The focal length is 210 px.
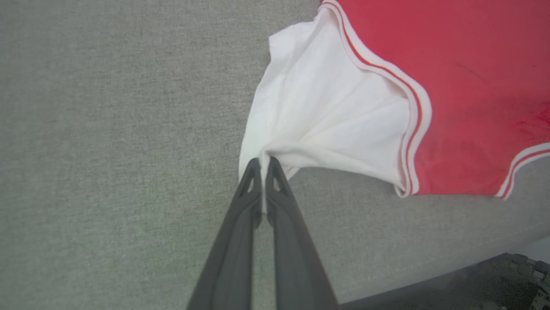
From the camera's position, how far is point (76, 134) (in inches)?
5.10

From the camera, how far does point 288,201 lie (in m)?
0.076

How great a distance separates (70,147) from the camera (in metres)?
0.127

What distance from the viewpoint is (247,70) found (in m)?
0.150

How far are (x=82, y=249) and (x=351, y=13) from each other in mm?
246

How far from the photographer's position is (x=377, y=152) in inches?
5.64

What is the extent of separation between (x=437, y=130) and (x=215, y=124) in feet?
0.519

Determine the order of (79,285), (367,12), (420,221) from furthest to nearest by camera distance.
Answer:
1. (367,12)
2. (420,221)
3. (79,285)

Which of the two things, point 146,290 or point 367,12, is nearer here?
point 146,290

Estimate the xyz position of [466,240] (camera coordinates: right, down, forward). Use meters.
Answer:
(0.139, 0.067, 0.145)

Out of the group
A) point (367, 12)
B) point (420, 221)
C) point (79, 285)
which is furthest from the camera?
point (367, 12)

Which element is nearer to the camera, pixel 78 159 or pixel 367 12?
pixel 78 159

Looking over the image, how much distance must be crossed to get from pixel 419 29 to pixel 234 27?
6.03 inches

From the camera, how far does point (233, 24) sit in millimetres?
160

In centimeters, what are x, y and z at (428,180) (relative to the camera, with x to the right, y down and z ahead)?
(10.9, 2.3, 14.6)

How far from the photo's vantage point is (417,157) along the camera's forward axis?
14.6 centimetres

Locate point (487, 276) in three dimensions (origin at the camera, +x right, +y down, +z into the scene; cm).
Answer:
(15.6, 9.5, 14.3)

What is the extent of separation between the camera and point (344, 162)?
0.443ft

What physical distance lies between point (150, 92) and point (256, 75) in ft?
0.238

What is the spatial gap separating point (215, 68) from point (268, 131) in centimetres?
6.2

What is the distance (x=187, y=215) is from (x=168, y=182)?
2.4cm

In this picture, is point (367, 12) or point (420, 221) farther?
point (367, 12)

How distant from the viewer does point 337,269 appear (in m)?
0.131
